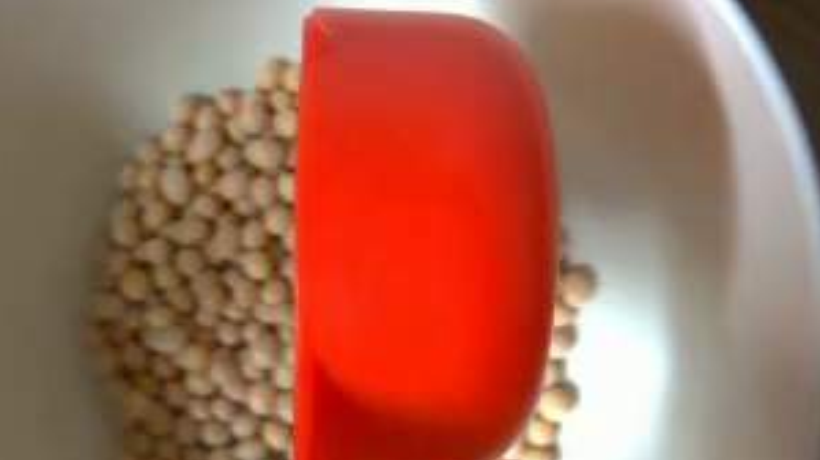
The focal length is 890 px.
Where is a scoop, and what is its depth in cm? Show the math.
Pixel: (423, 176)
Endpoints: (298, 335), (547, 338)
Apparent size = √((547 − 298)² + (338 − 335)²) = 249 px
True size ≈ 2.7 cm
Depth = focal length × true size / apparent size = 890 × 2.7 / 249 = 9.7 cm
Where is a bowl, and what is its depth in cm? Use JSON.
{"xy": [113, 1], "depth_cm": 17.3}
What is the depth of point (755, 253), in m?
0.130
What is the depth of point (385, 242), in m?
0.088
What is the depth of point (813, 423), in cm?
11.8
